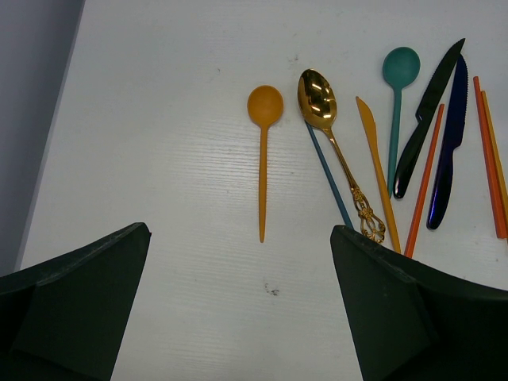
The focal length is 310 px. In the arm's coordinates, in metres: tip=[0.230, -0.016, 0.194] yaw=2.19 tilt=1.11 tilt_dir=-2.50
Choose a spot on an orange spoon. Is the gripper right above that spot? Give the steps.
Orange spoon: at (263, 151)
Spot straight below the gripper: (254, 250)
Gap right in the picture: about 0.009 m
Gap up in the picture: about 0.111 m
Picture right, in the arm's axes = (cos(yaw), sin(yaw)) = (cos(2.19), sin(2.19)) = (-0.580, 0.814)
Picture up, in the arm's axes = (-sin(yaw), cos(yaw)) = (-0.814, -0.580)
Move = gap right * picture right + gap up * picture up = 0.009 * (-0.580, 0.814) + 0.111 * (-0.814, -0.580) = (-0.096, -0.057) m
New position = tip + move = (0.230, -0.016) + (-0.096, -0.057) = (0.134, -0.073) m
Length of the move = sqrt((-0.096)^2 + (-0.057)^2) = 0.112 m
Lined up (within 0.02 m)? 0.112 >= 0.02, so no
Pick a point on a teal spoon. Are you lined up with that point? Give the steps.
Teal spoon: at (397, 87)
Spot straight below the gripper: (254, 250)
Gap right in the picture: about 0.165 m
Gap up in the picture: about 0.185 m
Picture right, in the arm's axes = (cos(yaw), sin(yaw)) = (cos(2.19), sin(2.19)) = (-0.580, 0.814)
Picture up, in the arm's axes = (-sin(yaw), cos(yaw)) = (-0.814, -0.580)
Move = gap right * picture right + gap up * picture up = 0.165 * (-0.580, 0.814) + 0.185 * (-0.814, -0.580) = (-0.246, 0.027) m
New position = tip + move = (0.230, -0.016) + (-0.246, 0.027) = (-0.016, 0.011) m
Length of the move = sqrt((-0.246)^2 + 0.027^2) = 0.247 m
Lined up (within 0.02 m)? 0.247 >= 0.02, so no
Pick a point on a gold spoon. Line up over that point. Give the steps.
Gold spoon: at (329, 127)
Spot straight below the gripper: (254, 250)
Gap right in the picture: about 0.085 m
Gap up in the picture: about 0.137 m
Picture right, in the arm's axes = (cos(yaw), sin(yaw)) = (cos(2.19), sin(2.19)) = (-0.580, 0.814)
Picture up, in the arm's axes = (-sin(yaw), cos(yaw)) = (-0.814, -0.580)
Move = gap right * picture right + gap up * picture up = 0.085 * (-0.580, 0.814) + 0.137 * (-0.814, -0.580) = (-0.161, -0.010) m
New position = tip + move = (0.230, -0.016) + (-0.161, -0.010) = (0.069, -0.026) m
Length of the move = sqrt((-0.161)^2 + (-0.010)^2) = 0.161 m
Lined up before the move (within 0.02 m)? 0.161 >= 0.02, so no
